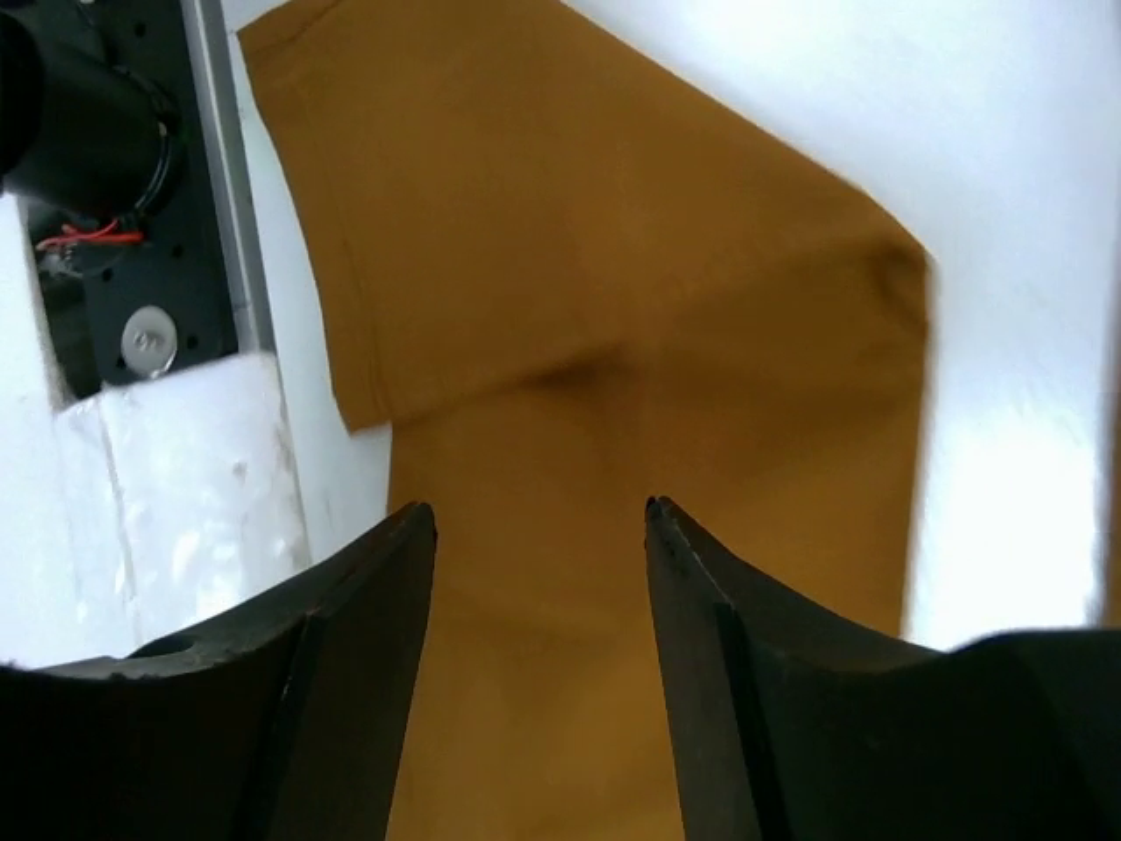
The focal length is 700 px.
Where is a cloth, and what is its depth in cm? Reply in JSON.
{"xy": [601, 298], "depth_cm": 24.7}
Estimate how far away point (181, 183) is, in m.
0.297
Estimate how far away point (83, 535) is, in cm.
32.4
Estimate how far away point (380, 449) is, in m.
0.279
